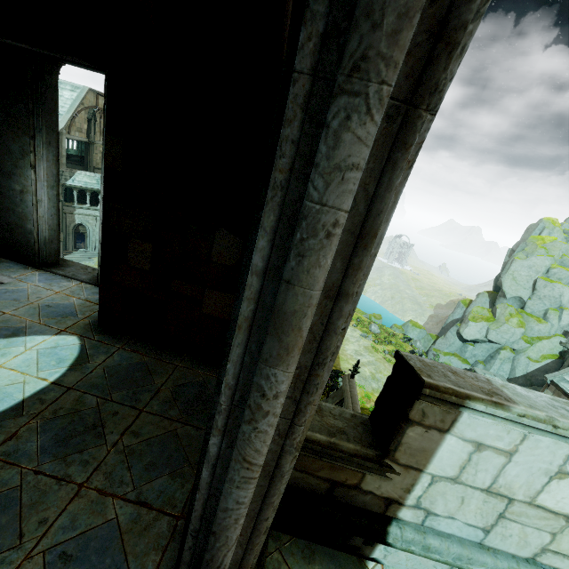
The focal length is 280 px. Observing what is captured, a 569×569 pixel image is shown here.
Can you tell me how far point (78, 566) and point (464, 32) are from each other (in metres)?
3.70

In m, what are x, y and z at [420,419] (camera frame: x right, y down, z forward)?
(1.01, 1.00, 2.11)

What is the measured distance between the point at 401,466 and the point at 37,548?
287 cm

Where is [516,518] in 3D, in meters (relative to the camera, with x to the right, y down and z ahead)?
(1.87, 1.89, 2.29)

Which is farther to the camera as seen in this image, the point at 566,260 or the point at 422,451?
the point at 566,260

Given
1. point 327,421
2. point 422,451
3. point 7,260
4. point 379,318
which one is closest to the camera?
point 422,451

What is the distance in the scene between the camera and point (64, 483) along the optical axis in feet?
8.54

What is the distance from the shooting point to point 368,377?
30.5 meters

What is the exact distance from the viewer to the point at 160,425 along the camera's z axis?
3385 millimetres

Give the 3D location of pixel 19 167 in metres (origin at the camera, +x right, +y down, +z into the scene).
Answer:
(-4.90, -2.16, 5.25)

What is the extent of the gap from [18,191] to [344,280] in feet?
23.2

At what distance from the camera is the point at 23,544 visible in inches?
85.6

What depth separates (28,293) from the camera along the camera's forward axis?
5055mm

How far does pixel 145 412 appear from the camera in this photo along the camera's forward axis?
3.49 metres

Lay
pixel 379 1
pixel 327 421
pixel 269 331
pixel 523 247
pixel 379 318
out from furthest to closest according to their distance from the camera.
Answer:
pixel 379 318 > pixel 523 247 > pixel 327 421 > pixel 269 331 > pixel 379 1

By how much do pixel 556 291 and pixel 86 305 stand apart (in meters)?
43.0

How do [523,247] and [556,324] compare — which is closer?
[556,324]

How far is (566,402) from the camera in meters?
2.52

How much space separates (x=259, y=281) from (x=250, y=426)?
2.10ft

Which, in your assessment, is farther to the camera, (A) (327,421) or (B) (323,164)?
(A) (327,421)

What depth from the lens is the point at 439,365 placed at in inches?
98.4

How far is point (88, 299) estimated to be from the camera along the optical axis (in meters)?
5.39

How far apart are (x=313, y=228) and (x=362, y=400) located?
29277 mm
